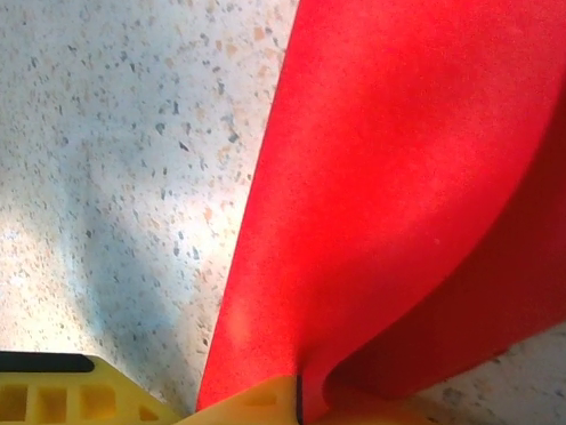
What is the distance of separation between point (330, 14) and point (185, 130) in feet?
0.180

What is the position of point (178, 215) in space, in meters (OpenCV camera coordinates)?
(-0.029, 0.001, 0.126)

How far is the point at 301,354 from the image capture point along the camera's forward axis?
0.092 m

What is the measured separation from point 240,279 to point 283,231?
0.020m

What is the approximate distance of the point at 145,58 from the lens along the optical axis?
0.126 m

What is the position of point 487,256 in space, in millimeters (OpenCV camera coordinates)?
(29, 6, 63)

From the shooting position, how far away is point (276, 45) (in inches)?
3.57

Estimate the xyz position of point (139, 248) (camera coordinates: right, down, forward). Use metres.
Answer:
(-0.047, 0.012, 0.146)

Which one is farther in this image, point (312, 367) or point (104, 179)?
point (104, 179)

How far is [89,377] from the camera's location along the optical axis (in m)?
0.132

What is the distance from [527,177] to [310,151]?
3.7 cm

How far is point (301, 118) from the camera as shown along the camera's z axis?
0.083 metres

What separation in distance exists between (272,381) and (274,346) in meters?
0.013

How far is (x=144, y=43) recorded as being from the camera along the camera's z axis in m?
0.126

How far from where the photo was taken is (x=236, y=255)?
0.104 metres

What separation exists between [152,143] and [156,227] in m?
0.025

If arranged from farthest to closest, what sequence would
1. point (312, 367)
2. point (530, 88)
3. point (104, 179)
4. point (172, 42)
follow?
point (104, 179) → point (172, 42) → point (312, 367) → point (530, 88)

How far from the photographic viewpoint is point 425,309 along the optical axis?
2.78 inches

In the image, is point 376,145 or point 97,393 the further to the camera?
point 97,393

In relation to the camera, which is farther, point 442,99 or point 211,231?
point 211,231

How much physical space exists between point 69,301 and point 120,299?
56 millimetres

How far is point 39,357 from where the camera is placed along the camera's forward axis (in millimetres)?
130

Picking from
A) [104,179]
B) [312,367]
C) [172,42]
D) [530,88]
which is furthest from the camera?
[104,179]
